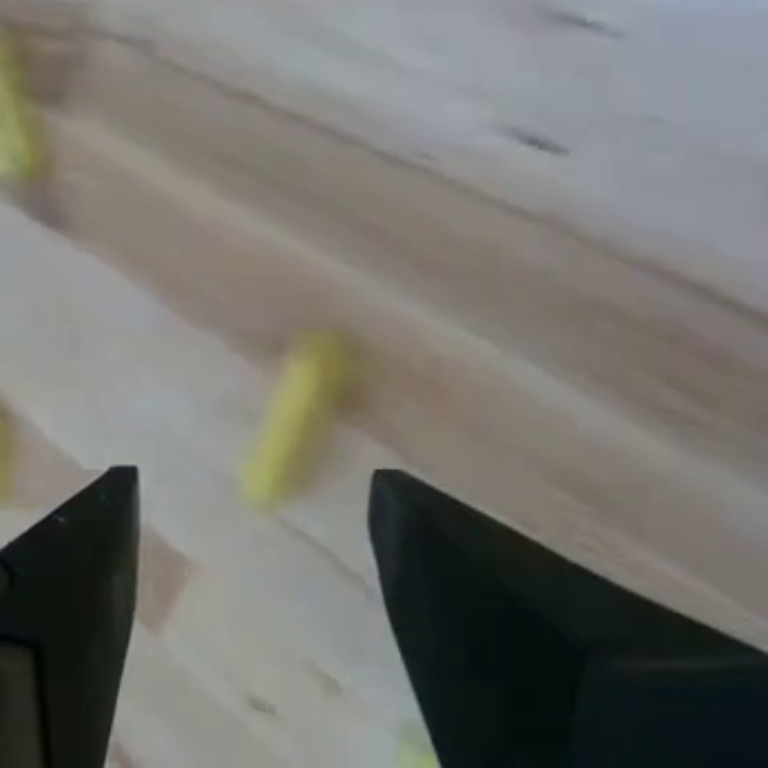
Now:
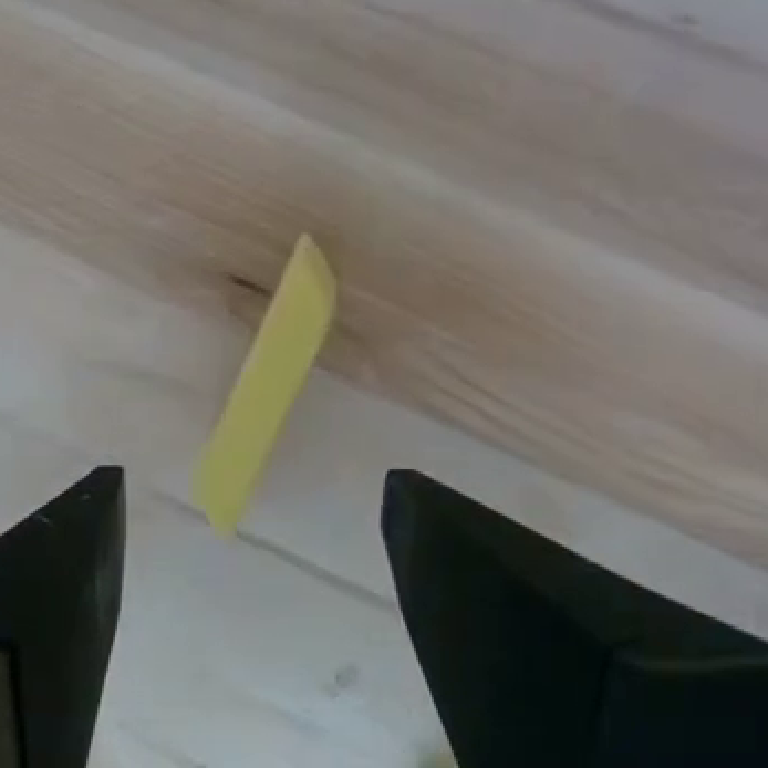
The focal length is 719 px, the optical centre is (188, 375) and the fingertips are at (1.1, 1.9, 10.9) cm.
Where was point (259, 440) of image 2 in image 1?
[283, 451]
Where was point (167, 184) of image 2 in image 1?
[260, 295]
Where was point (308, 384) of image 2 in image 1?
[314, 418]
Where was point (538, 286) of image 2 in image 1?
[472, 379]
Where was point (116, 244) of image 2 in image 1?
[231, 327]
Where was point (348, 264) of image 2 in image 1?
[357, 354]
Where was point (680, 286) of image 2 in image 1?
[566, 387]
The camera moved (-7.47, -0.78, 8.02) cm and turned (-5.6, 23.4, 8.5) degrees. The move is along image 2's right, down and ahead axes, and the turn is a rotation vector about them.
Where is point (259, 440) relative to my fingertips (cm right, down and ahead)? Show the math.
Same point in image 1: (283, 451)
Lens distortion: small
Without the rotation = (283, 451) rotated by (5.6, -23.4, -8.5) degrees = (-10, 388)
Shift in x = -10 - 259 = -269 px
Pixels from centre = -10 - 188 = -198 px
Depth = (focal length * move right - pixels from centre * move ahead) / shift = (719 * (-7.47) - (-198) * 8.02) / (-269) = (-5370.93 - (-1587.96)) / (-269) = -3782.97 / (-269) = 14.1 cm
Right of the camera = (x - centre x) * depth / focal length = (259 - 188) * 14.1 / 719 = 1.4 cm
Down from the camera = (y - centre y) * depth / focal length = (440 - 375) * 14.1 / 719 = 1.3 cm
From the fingertips = (right, down, depth) - fingertips = (1.4, 1.3, 14.1) - (1.1, 1.9, 10.9) = (0.3, -0.6, 3.2) cm
Between the fingers? no
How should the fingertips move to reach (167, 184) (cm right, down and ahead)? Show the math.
Same point in image 1: (260, 295)
Lens distortion: small
Without the rotation = (260, 295) rotated by (5.6, -23.4, -8.5) degrees = (-61, 229)
Shift in x = -61 - 167 = -228 px
Pixels from centre = -61 - 188 = -249 px
Depth = (focal length * move right - pixels from centre * move ahead) / shift = (719 * (-7.47) - (-249) * 8.02) / (-228) = (-5370.93 - (-1996.98)) / (-228) = -3373.95 / (-228) = 14.8 cm
Right of the camera = (x - centre x) * depth / focal length = (167 - 188) * 14.8 / 719 = -0.4 cm
Down from the camera = (y - centre y) * depth / focal length = (184 - 375) * 14.8 / 719 = -3.9 cm
From the fingertips = (right, down, depth) - fingertips = (-0.4, -3.9, 14.8) - (1.1, 1.9, 10.9) = (-1.5, -5.8, 3.9) cm
Between the fingers? no
